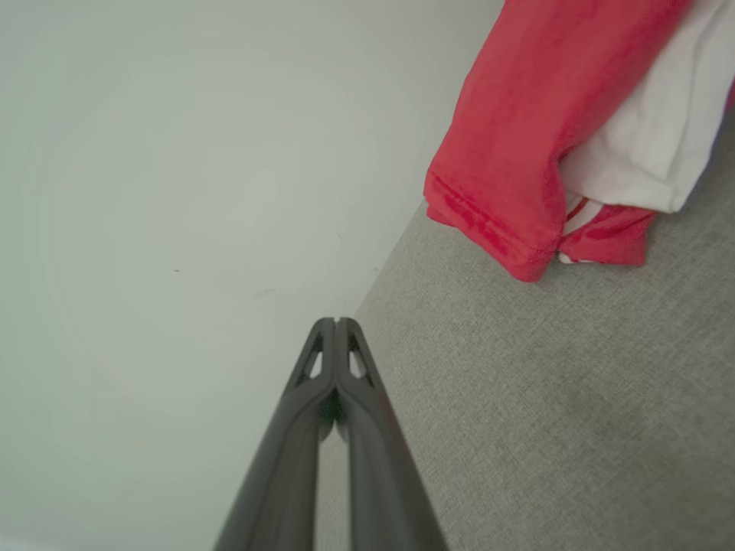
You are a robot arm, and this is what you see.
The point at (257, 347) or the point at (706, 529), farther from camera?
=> The point at (257, 347).
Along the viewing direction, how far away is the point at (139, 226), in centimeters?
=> About 37.6 centimeters.
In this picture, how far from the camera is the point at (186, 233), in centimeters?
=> About 38.6 centimeters.
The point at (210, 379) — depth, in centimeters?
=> About 43.9 centimeters.
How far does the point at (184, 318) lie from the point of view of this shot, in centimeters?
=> About 41.1 centimeters.
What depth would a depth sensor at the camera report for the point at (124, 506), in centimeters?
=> About 47.4 centimeters.
